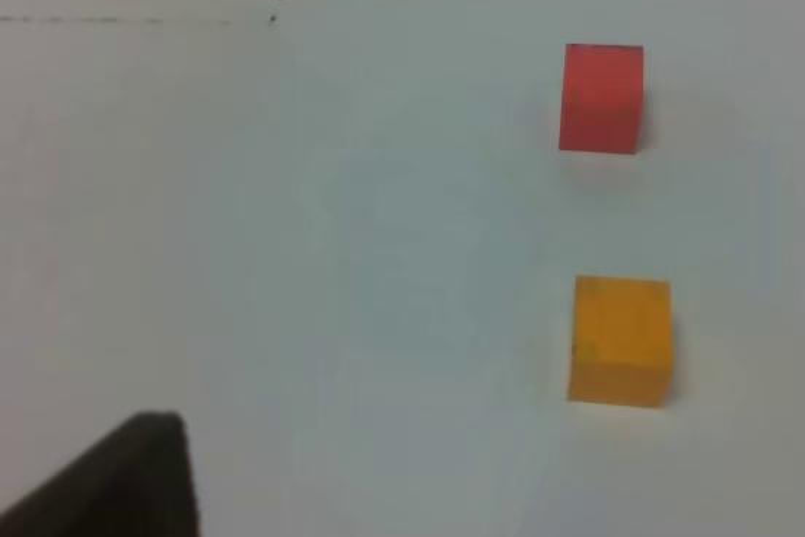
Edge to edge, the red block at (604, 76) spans 0.038 meters.
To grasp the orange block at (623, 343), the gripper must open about 0.039 meters.
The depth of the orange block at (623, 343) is 0.356 meters.
